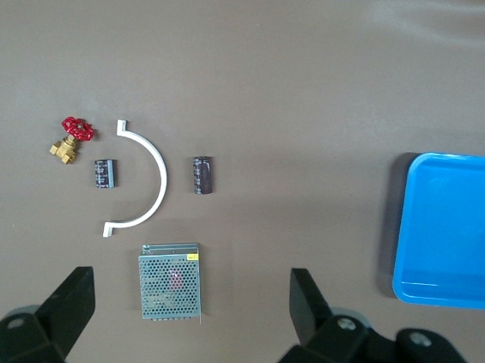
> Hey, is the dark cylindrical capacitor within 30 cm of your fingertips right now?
No
